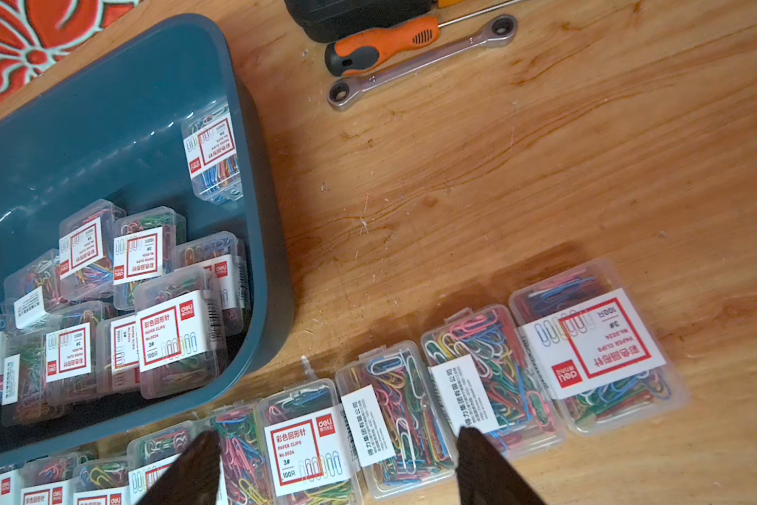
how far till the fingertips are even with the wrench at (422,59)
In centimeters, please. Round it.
22
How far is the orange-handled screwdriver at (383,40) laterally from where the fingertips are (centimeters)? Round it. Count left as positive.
-3
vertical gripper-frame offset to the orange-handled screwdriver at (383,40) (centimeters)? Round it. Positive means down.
-10
